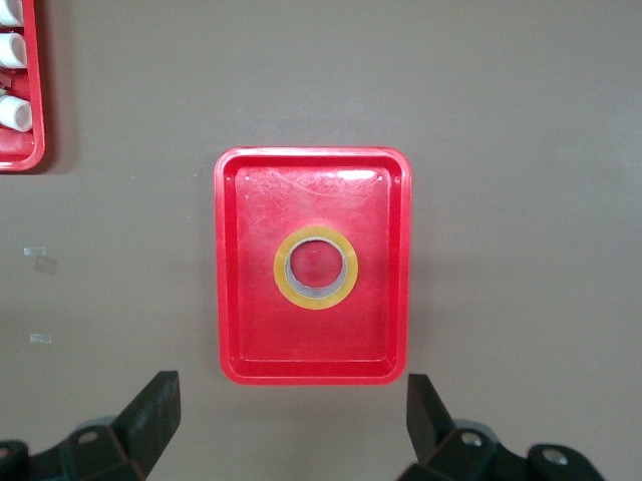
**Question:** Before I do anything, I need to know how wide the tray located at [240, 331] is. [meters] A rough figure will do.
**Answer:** Looks like 0.27 m.

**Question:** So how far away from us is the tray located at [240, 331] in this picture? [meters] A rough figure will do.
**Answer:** It's roughly 0.57 m from the lens.

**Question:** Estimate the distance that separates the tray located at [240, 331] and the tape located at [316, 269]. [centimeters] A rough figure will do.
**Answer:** That's roughly 15 cm.

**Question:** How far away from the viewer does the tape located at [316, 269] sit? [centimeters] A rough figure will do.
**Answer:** Looks like 56 cm.

